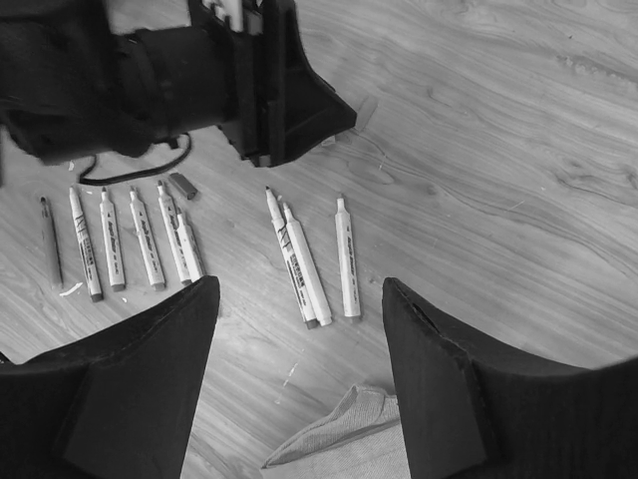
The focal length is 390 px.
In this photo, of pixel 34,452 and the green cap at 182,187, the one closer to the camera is pixel 34,452.
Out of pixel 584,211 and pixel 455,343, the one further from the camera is pixel 584,211.
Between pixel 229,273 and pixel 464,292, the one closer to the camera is pixel 464,292.
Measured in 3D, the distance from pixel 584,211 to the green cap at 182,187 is 13.5 inches.
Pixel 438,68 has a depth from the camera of 12.8 inches.
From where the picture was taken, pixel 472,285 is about 12.0 inches away.
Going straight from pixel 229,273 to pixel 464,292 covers 8.1 inches.
